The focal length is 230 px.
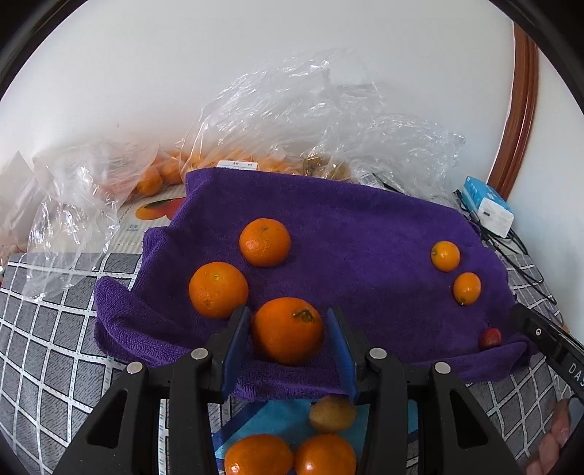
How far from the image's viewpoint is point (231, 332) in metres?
0.088

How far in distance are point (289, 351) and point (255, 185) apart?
0.608ft

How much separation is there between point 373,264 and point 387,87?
1.046 feet

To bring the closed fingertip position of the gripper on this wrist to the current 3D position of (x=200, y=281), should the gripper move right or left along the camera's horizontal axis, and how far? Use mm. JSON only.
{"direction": "left", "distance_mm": 55}

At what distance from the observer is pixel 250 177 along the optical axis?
235 millimetres

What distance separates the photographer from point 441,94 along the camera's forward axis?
274 millimetres

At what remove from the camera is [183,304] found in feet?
0.467

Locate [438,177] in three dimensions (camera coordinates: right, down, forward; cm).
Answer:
(26.2, -13.4, 31.1)

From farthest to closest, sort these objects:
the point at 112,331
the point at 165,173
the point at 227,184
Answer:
the point at 165,173 > the point at 227,184 > the point at 112,331

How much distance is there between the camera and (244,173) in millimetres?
236

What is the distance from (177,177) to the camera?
27.9 centimetres

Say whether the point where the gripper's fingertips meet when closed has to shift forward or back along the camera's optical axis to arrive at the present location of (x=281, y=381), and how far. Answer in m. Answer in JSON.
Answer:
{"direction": "back", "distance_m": 0.036}

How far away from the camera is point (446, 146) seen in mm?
250

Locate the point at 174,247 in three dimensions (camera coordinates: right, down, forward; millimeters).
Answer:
(-85, -4, 153)

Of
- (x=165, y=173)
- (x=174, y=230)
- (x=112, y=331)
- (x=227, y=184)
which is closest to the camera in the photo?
(x=112, y=331)

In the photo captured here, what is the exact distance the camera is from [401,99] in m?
0.292

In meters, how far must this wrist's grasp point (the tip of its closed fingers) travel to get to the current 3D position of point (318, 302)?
0.039

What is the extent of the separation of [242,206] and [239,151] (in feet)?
0.337

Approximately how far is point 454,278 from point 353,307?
0.133 metres

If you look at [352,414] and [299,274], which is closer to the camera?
[352,414]

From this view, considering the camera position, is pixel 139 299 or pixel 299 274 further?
pixel 299 274

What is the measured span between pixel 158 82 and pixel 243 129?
18.7 cm

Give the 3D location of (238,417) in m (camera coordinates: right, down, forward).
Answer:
(-0.029, 0.094, 0.102)

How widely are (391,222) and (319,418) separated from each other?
0.223 metres

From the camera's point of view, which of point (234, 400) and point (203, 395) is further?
point (234, 400)

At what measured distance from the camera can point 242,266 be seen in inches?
7.04

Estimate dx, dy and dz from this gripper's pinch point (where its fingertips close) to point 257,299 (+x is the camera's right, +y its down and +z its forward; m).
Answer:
(-0.023, -0.002, 0.029)
